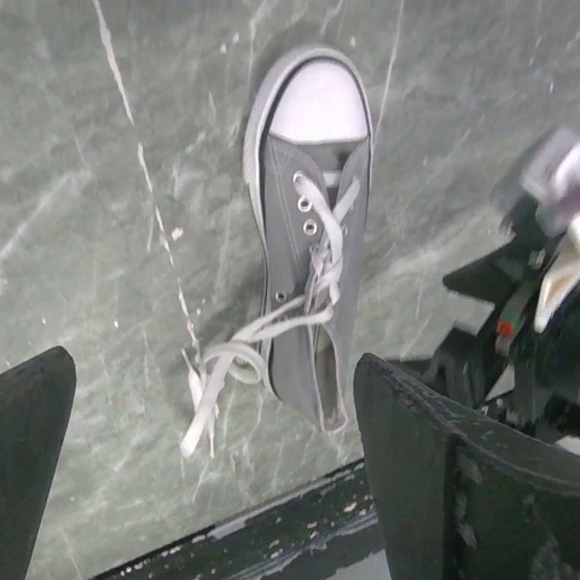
If we only count the gripper's forward direction, how far is the shoe at (308,129) from the fingertips? Use cm. -> 20.1 centimetres.
Align with the shoe at (308,129): left or right? -> Right.
